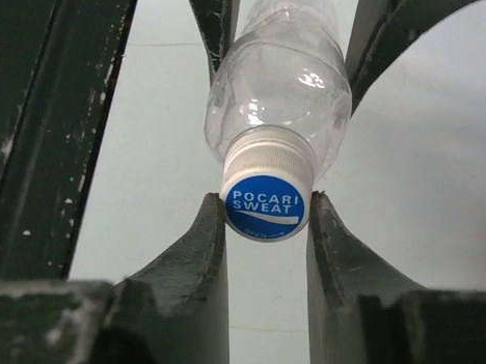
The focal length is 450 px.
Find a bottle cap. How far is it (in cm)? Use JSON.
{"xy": [270, 158], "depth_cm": 13.8}
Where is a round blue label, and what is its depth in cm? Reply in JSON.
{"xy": [264, 200], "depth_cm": 13.5}
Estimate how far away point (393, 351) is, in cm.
4.2
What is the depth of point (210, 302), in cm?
7.6
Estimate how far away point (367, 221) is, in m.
0.47
